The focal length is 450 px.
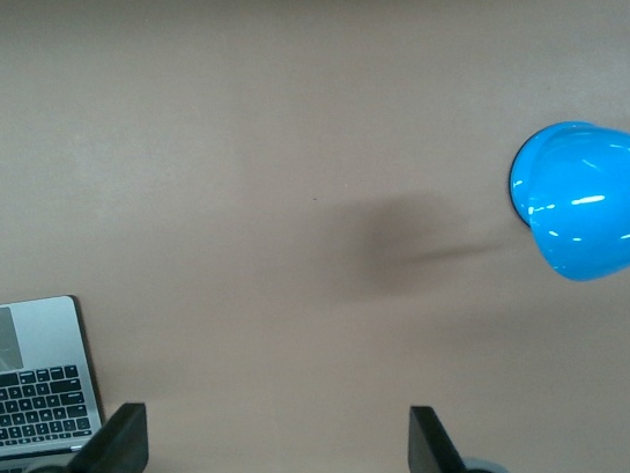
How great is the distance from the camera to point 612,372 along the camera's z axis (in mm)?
575

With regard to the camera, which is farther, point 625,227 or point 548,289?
point 548,289

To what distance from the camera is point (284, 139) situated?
55.0 centimetres

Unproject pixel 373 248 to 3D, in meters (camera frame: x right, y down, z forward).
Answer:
(0.074, 0.015, 0.562)

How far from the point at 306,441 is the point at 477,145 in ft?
1.445

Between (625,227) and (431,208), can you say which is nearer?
(625,227)

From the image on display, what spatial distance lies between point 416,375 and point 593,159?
36.2 cm

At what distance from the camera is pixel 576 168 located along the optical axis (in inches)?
12.37

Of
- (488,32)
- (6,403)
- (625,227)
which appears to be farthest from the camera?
(6,403)

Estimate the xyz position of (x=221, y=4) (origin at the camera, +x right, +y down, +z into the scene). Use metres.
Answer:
(-0.111, -0.275, 0.536)

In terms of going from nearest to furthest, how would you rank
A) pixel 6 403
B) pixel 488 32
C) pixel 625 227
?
pixel 625 227, pixel 488 32, pixel 6 403

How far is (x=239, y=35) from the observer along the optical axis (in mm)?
539

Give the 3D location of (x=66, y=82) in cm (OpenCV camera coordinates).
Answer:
(-30.4, -18.8, 54.6)

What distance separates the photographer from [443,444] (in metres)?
0.120

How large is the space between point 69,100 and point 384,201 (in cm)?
40.6

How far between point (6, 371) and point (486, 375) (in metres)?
0.631

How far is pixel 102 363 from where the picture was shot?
58.1 cm

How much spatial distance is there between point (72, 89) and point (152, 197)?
0.161m

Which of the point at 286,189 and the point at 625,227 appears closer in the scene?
the point at 625,227

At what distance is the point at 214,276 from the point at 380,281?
211mm

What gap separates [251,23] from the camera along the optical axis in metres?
0.538

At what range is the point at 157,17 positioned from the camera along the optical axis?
53.8cm

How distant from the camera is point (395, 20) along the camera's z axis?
0.536m
